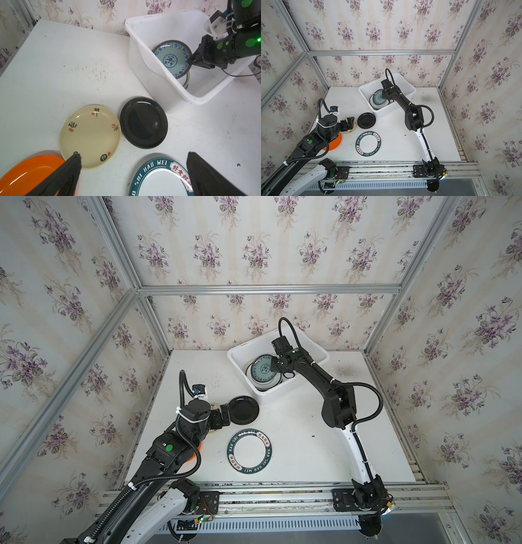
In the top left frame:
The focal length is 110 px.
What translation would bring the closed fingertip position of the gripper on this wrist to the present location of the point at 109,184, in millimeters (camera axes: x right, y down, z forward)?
(-53, 142, 171)

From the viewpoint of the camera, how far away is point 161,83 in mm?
320

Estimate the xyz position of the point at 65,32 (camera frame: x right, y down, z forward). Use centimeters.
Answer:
(-27.2, -25.7, 47.5)

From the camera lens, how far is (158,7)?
48.5cm

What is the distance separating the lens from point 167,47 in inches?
14.68

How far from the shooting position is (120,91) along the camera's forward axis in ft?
1.272

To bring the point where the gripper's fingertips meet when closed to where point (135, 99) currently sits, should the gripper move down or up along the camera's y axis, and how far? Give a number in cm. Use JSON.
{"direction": "up", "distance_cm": 4.7}

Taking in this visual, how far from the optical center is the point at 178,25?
1.563 feet

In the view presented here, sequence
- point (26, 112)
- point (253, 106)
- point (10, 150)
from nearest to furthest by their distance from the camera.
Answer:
point (10, 150) < point (26, 112) < point (253, 106)

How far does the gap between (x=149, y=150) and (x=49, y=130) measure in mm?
273

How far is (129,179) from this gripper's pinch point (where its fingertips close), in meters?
0.229

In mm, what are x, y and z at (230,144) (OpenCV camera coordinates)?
(345, 150, 365)

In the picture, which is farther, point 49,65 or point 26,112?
point 49,65

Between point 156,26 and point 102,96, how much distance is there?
31.1 centimetres

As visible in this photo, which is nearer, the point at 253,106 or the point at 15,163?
the point at 15,163

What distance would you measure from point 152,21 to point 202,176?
1.392 ft

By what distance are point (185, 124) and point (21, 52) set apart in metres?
0.606

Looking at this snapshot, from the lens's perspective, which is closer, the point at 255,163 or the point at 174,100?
the point at 174,100

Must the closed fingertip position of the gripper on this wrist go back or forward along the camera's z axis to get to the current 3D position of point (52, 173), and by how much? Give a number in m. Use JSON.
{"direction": "back", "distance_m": 0.021}

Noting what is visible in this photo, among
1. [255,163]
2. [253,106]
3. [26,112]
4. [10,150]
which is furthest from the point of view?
[253,106]

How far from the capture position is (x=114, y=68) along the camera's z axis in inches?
16.92

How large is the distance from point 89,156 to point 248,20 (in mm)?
439

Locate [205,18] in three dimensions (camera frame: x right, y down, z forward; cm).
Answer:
(33.7, -33.2, 47.5)

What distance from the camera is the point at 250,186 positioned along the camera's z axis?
12.38 inches

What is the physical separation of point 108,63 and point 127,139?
0.281m

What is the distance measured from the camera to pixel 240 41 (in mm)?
222

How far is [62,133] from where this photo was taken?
0.286 m
